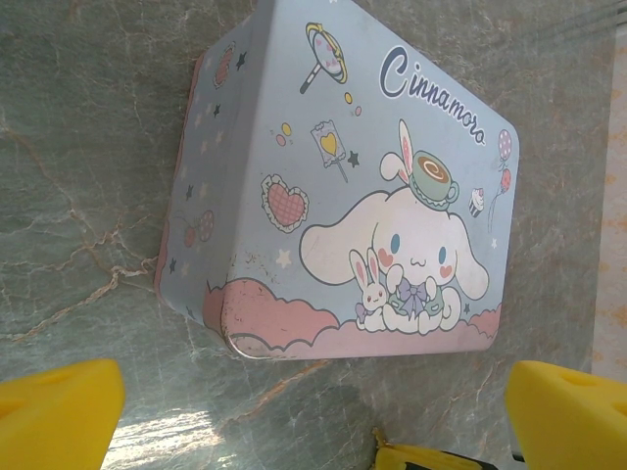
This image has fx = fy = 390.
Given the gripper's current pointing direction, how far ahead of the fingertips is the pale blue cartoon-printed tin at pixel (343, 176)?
65 millimeters

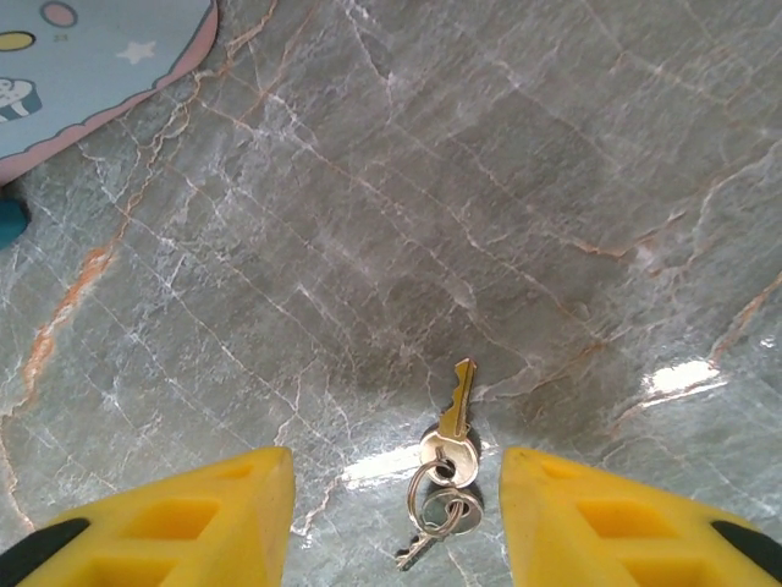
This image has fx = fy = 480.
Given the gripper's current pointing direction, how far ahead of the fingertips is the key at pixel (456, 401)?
16 millimeters

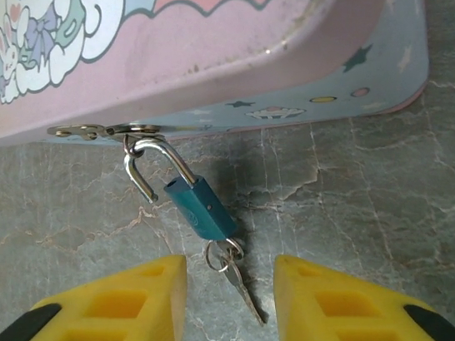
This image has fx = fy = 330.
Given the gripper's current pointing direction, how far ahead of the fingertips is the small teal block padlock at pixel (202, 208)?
27 millimeters

